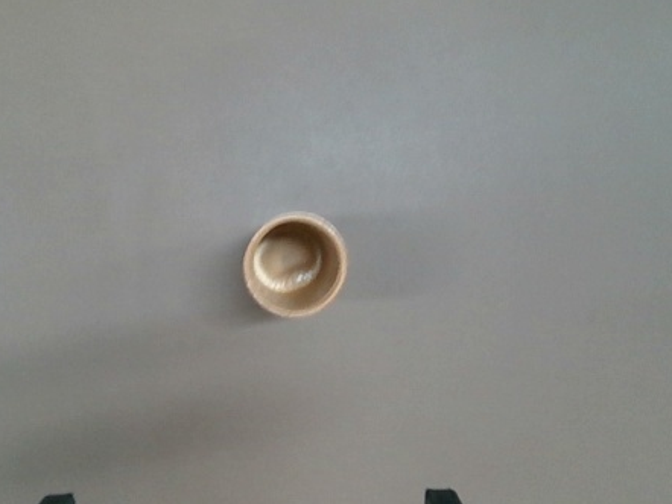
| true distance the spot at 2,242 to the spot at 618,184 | 0.607 m |
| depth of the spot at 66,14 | 0.537 m |
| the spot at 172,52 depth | 0.551 m |
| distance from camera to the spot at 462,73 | 0.587 m |
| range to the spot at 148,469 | 0.569 m |
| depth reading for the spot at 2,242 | 0.540 m |
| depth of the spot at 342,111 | 0.575 m |
